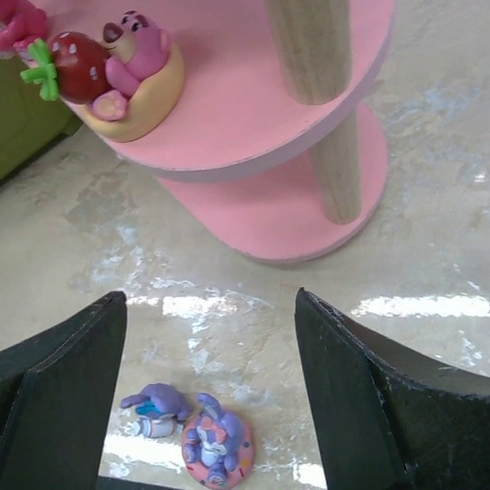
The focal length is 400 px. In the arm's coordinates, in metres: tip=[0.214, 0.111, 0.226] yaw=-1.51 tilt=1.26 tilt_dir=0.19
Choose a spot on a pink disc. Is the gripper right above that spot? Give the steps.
Pink disc: pixel (219, 449)
Going straight down, the gripper lands at: (304, 356)
Gap right in the picture ≈ -0.060 m
Gap up in the picture ≈ -0.070 m
Picture right, in the arm's axes = (cos(yaw), sin(yaw)) = (cos(-1.51), sin(-1.51)) = (0.061, -0.998)
Picture up, in the arm's axes = (-sin(yaw), cos(yaw)) = (0.998, 0.061)
Move = gap right * picture right + gap up * picture up = -0.060 * (0.061, -0.998) + (-0.070) * (0.998, 0.061) = (-0.074, 0.056) m
New position = tip + move = (0.214, 0.111) + (-0.074, 0.056) = (0.140, 0.167) m
Distance to move = sqrt((-0.074)^2 + 0.056^2) = 0.093 m
Lined up (within 0.02 m)? 0.093 >= 0.02, so no
